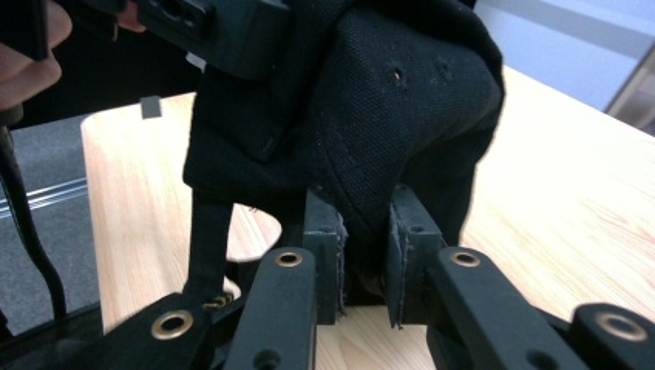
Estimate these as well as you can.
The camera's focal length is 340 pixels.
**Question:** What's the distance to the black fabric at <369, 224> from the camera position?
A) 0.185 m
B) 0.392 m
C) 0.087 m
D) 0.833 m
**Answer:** C

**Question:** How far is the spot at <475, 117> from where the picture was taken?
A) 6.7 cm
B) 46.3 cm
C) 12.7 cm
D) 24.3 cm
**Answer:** C

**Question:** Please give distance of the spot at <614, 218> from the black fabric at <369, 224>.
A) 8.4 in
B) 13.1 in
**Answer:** B

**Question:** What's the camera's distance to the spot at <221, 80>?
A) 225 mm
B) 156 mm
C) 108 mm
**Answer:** C

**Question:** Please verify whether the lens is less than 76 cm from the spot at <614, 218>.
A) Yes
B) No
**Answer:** A

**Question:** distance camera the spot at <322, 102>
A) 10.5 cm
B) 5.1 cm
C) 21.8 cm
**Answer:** A

